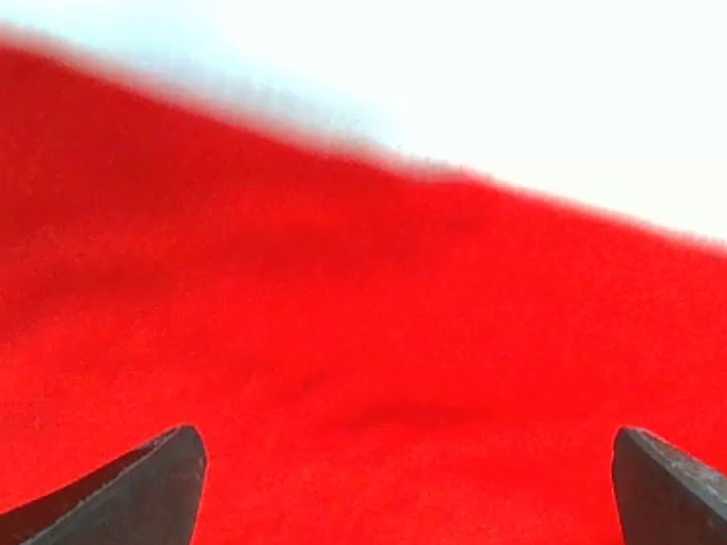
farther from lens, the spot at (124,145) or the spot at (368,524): spot at (368,524)
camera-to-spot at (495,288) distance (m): 0.198
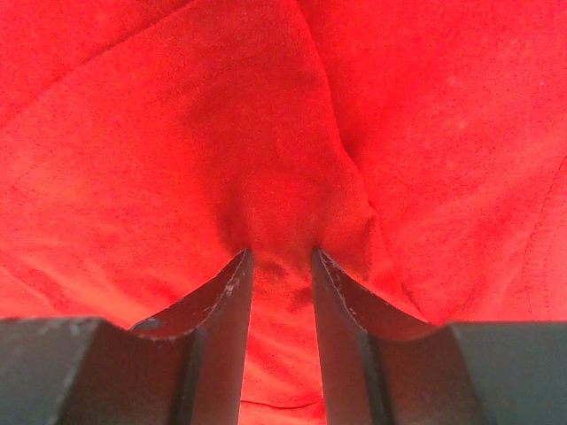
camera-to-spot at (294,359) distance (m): 0.187
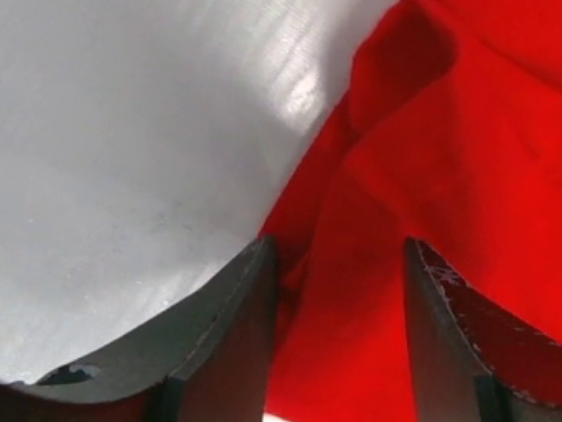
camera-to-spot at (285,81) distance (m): 0.144
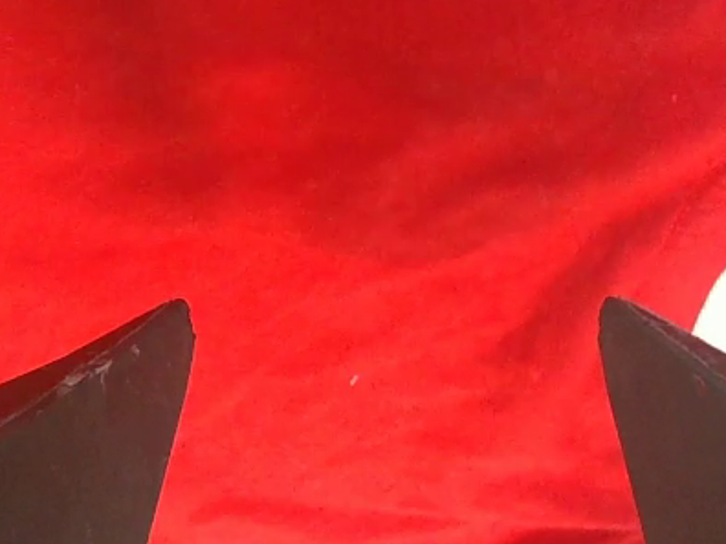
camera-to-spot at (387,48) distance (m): 0.141
